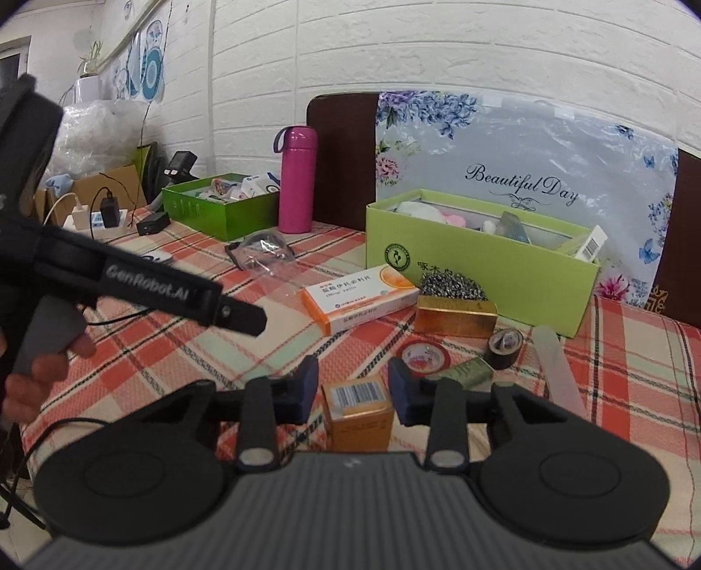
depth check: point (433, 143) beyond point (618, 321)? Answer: yes
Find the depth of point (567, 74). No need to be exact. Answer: 12 inches
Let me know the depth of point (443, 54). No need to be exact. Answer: 16 inches
